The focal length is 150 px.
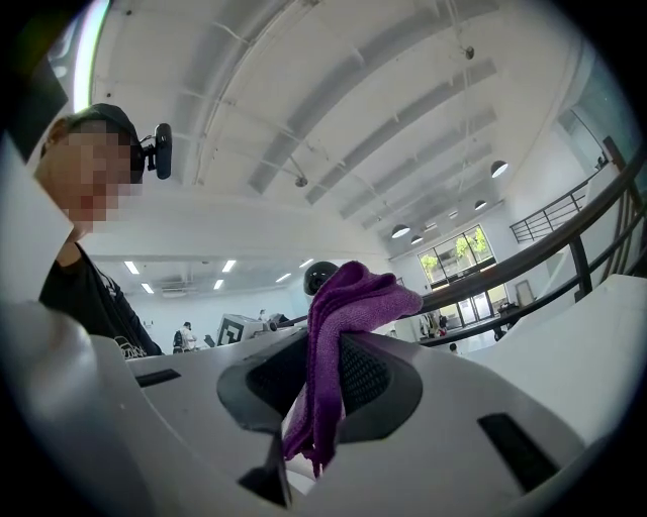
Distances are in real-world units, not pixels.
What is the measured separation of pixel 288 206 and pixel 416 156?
3.824 metres

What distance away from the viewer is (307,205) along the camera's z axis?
13.577ft

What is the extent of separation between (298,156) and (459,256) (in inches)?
312.57

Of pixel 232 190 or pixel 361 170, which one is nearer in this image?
pixel 232 190

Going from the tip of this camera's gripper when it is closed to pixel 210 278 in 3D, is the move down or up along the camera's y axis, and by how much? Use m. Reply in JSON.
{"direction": "down", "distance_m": 0.900}

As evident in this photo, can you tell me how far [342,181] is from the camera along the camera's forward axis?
3741 mm

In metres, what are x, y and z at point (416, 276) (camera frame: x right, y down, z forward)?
(4.756, 1.025, 7.072)

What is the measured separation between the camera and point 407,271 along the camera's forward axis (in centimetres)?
734.1

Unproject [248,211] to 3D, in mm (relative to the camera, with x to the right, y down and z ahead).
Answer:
(-1501, -899, 2829)

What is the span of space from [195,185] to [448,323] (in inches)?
410.19

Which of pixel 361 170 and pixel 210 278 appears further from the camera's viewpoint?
pixel 210 278

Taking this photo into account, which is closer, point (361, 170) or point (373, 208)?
point (361, 170)

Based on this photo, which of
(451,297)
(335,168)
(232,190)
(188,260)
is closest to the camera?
(451,297)

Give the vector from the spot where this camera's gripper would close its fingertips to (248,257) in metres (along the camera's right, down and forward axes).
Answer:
(-1.343, -0.020, 2.492)

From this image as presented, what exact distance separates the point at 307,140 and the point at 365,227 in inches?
172.62

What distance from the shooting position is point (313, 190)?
3.888 metres

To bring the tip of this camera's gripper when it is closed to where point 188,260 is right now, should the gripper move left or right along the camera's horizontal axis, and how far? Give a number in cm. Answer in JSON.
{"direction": "left", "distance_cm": 210.0}

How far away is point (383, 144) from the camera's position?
9.567ft

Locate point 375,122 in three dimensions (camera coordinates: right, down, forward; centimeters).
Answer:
(105.9, -269.3, 240.1)

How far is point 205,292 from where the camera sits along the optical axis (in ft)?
18.913

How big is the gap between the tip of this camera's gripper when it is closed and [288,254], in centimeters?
324.5

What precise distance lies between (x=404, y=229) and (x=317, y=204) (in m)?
2.572

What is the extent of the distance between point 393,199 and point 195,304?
9.095 metres

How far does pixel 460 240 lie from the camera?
5845 millimetres

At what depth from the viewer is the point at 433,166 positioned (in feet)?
12.266

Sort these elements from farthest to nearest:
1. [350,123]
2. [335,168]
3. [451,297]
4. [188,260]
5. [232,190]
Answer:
[335,168] > [232,190] > [350,123] > [188,260] > [451,297]

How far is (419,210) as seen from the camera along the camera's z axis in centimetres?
579.5
